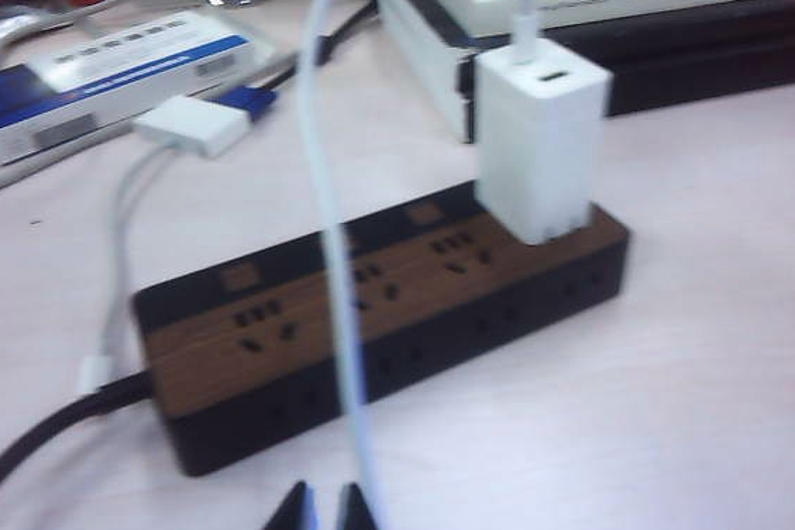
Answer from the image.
length estimate for the white adapter @ (539, 113): 0.080 m.
the white adapter @ (539, 113) width, estimated: 0.047 m.
estimated depth of the white adapter @ (539, 113): 0.225 m.
